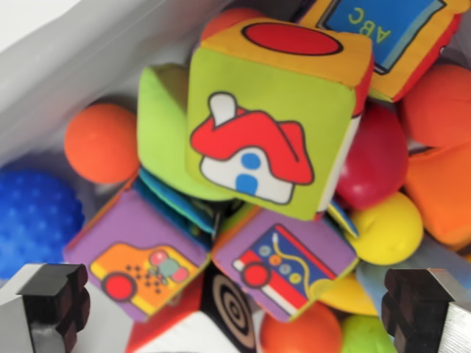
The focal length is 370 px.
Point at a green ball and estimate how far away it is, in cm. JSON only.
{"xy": [365, 334], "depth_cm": 32.9}
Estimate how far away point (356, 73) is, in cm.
16.1
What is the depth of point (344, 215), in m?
0.260
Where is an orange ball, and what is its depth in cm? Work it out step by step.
Position in the image: (100, 145)
Endpoints: (98, 104), (103, 182)
Span in the image = sqrt((103 - 98)**2 + (182 - 104)**2) = 78 px
Physical span ~ 5.7 cm
Depth = focal length * physical span / span in the image = 370 * 5.7 / 78 = 27.0 cm
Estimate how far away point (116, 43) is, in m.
0.214
